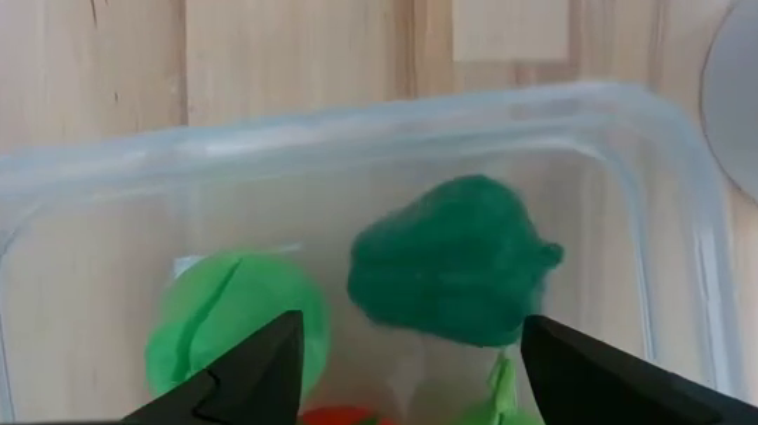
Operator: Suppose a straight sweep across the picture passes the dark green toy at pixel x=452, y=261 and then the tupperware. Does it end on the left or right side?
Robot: left
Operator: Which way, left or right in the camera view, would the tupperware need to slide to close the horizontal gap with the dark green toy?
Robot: right
